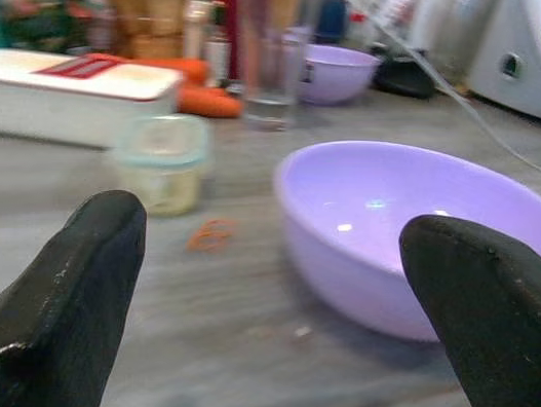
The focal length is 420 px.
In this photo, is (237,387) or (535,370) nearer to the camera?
(535,370)

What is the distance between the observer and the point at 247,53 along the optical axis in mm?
438

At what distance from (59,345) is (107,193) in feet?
0.14

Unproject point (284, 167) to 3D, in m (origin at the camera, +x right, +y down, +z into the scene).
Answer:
(0.008, -0.021, 0.246)

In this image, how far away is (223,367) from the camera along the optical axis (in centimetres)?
19.4

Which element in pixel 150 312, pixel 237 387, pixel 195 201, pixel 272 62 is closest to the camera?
pixel 237 387

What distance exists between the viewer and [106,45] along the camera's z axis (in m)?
0.58

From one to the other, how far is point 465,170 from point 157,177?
0.20 meters

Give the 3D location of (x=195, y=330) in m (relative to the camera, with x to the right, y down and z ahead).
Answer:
(-0.038, 0.064, 0.211)

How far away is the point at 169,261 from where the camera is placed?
255mm

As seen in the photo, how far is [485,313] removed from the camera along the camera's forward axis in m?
0.07

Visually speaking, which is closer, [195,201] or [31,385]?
[31,385]

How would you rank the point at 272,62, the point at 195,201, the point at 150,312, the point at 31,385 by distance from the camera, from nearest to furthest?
the point at 31,385 < the point at 150,312 < the point at 195,201 < the point at 272,62

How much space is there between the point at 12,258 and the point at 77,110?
0.546ft

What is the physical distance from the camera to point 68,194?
0.31m

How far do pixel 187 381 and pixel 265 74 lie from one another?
1.096ft

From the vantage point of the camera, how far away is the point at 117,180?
33.9 cm

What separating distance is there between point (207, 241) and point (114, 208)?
19.3 cm

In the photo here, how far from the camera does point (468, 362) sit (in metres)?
0.08

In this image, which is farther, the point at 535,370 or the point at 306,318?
the point at 306,318

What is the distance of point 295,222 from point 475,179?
134 millimetres

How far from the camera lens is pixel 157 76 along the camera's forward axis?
0.41 m

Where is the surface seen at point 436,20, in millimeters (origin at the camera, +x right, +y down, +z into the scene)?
(279, -308, 711)
